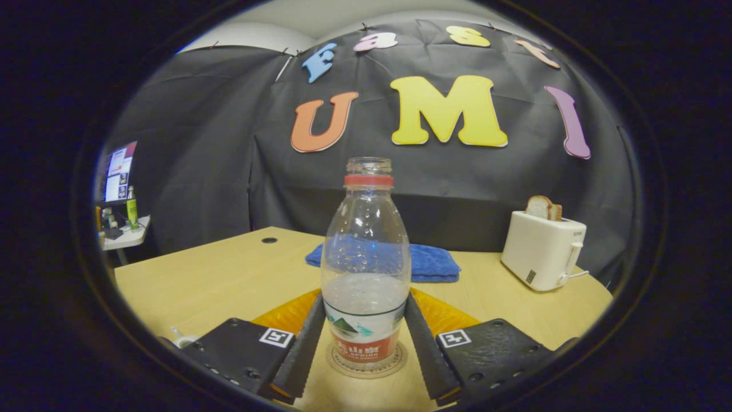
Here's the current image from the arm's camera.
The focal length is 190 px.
**Find the distance between point x=326, y=286 and the camera. I need it in mm. Format: JSON**
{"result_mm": 105}

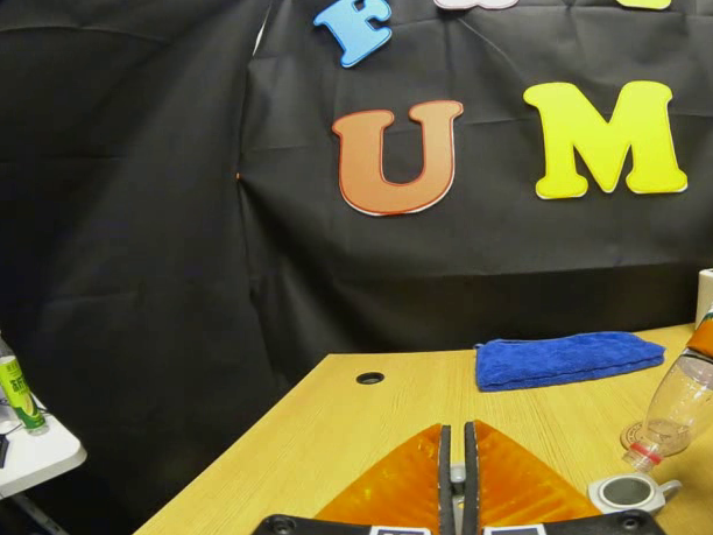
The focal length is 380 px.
**Find the distance between the folded blue cloth @ x=566, y=359 and the camera. I need it in mm. Format: JSON**
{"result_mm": 536}

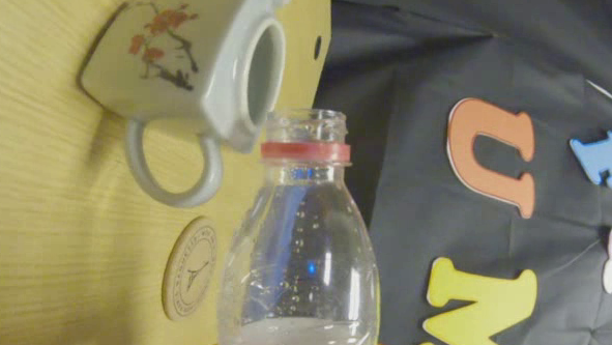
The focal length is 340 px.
**Find the distance between the open teapot @ x=196, y=70 and the camera. I need it in mm. Format: JSON**
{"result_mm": 103}

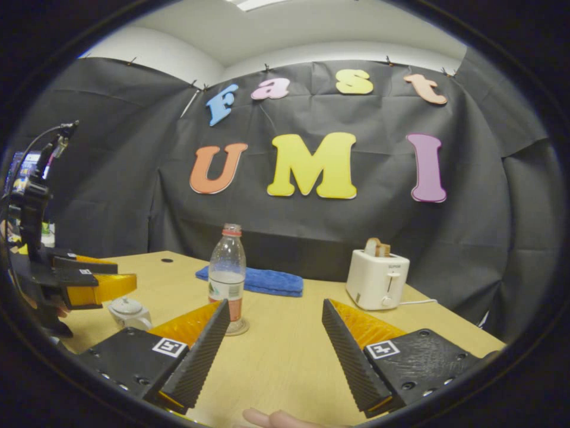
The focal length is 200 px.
**Find the distance between the bottle @ x=225, y=276 and the camera. I need it in mm. Format: JSON**
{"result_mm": 276}

